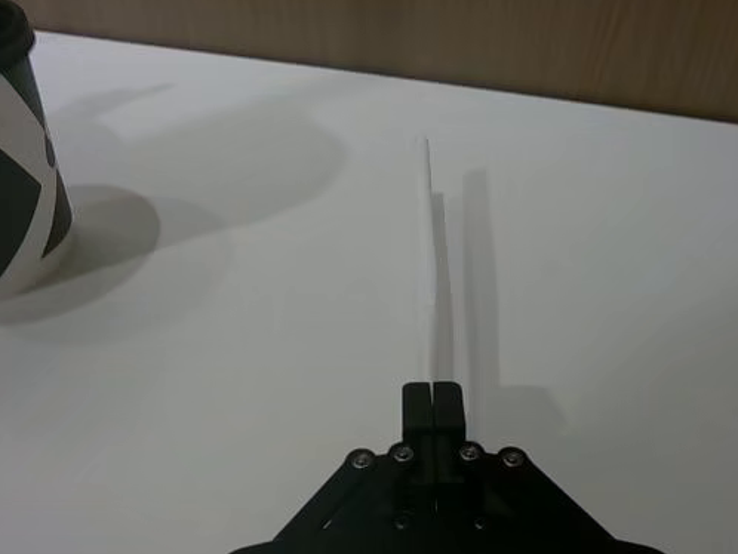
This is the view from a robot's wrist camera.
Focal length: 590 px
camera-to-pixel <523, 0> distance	335 mm
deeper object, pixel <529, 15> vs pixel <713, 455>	pixel <529, 15>
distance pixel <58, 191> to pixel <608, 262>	233 mm
